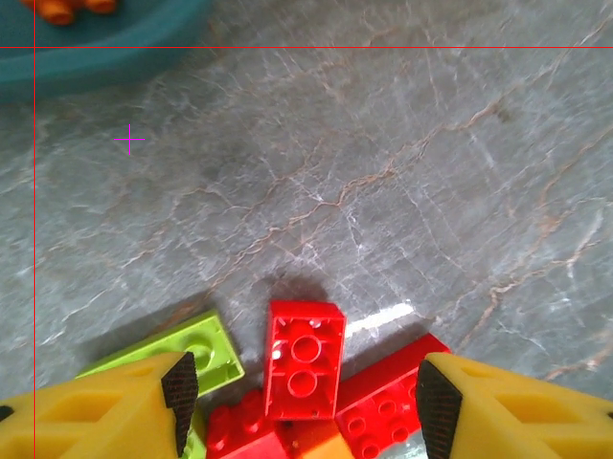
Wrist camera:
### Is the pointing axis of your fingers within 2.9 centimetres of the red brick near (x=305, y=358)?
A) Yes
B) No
B

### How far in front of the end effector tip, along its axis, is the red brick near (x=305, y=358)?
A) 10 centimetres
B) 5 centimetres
B

